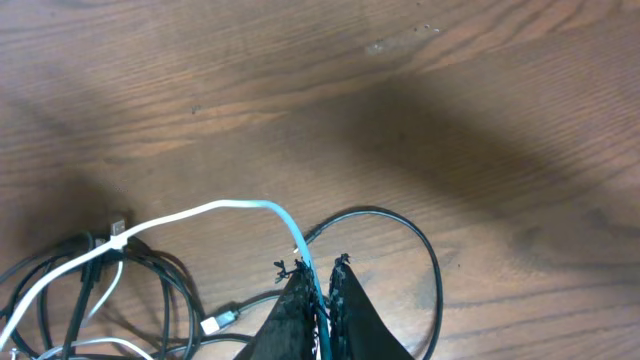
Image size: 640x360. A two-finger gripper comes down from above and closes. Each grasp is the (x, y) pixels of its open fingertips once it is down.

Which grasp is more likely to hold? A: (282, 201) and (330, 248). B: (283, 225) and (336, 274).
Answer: B

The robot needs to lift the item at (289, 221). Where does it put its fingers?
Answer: [[286, 259], [319, 237]]

